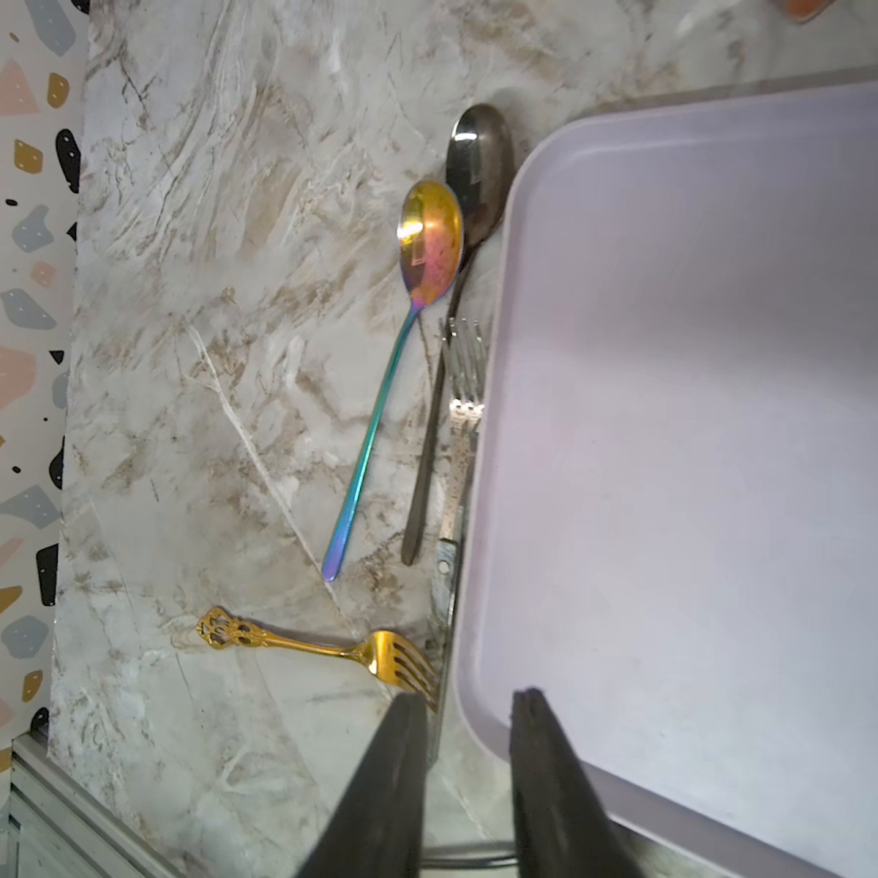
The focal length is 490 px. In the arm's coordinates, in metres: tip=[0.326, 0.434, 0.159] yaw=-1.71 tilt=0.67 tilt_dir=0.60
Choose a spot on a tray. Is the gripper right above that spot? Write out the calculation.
Tray: at (824, 565)
Where the gripper would land: (617, 568)
Error right in the picture ≈ 0.073 m
Error up in the picture ≈ 0.009 m
Picture right, in the arm's axes = (cos(yaw), sin(yaw)) = (cos(-1.71), sin(-1.71)) = (-0.139, -0.990)
Picture up, in the arm's axes = (-sin(yaw), cos(yaw)) = (0.990, -0.139)
Move = error right * picture right + error up * picture up = 0.073 * (-0.139, -0.990) + 0.009 * (0.990, -0.139) = (-0.001, -0.074) m
Goal = tip + move = (0.326, 0.434) + (-0.001, -0.074) = (0.325, 0.360) m
Distance to move = sqrt((-0.001)^2 + (-0.074)^2) = 0.074 m
Lined up (within 0.02 m)? 0.074 >= 0.02, so no
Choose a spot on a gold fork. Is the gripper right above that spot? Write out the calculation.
Gold fork: at (385, 650)
Where the gripper would land: (617, 568)
Error right in the picture ≈ -0.122 m
Error up in the picture ≈ -0.057 m
Picture right, in the arm's axes = (cos(yaw), sin(yaw)) = (cos(-1.71), sin(-1.71)) = (-0.139, -0.990)
Picture up, in the arm's axes = (-sin(yaw), cos(yaw)) = (0.990, -0.139)
Move = error right * picture right + error up * picture up = -0.122 * (-0.139, -0.990) + (-0.057) * (0.990, -0.139) = (-0.039, 0.129) m
Goal = tip + move = (0.326, 0.434) + (-0.039, 0.129) = (0.287, 0.563) m
Distance to move = sqrt((-0.039)^2 + 0.129^2) = 0.135 m
Lined up (within 0.02 m)? 0.135 >= 0.02, so no
